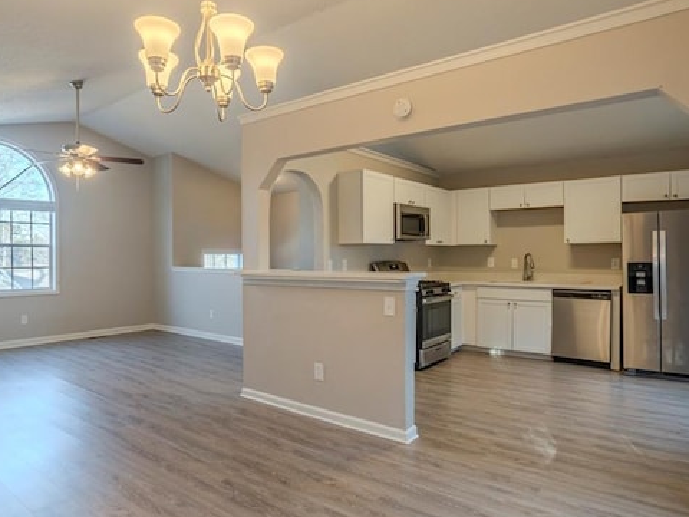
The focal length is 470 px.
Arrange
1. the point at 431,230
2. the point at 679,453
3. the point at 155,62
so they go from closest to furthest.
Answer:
the point at 155,62 < the point at 679,453 < the point at 431,230

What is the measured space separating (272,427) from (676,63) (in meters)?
3.22

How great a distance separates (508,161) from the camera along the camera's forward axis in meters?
6.32

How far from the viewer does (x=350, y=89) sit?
11.1ft

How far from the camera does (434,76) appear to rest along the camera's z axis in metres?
2.99

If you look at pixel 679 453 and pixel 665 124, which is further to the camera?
pixel 665 124

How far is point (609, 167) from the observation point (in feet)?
19.3

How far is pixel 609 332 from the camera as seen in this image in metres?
5.24

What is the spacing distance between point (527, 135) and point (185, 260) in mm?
5382

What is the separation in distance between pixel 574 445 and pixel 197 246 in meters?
6.31

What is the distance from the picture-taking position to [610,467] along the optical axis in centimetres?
286

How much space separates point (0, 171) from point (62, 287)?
1785 mm

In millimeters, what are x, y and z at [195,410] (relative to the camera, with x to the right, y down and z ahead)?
(-1214, 1233, 3773)

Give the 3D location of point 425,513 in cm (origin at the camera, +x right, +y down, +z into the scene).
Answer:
(39, 124, 231)

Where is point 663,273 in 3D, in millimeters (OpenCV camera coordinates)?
(3205, 152, 4875)

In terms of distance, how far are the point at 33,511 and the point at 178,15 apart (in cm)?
305

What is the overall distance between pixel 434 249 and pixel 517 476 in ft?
14.9

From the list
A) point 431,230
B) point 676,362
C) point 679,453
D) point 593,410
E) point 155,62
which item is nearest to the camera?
point 155,62

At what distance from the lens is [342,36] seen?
12.6 feet

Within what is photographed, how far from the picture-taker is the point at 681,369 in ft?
15.8

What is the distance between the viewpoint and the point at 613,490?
258cm

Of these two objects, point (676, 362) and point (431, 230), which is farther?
point (431, 230)

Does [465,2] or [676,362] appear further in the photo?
[676,362]
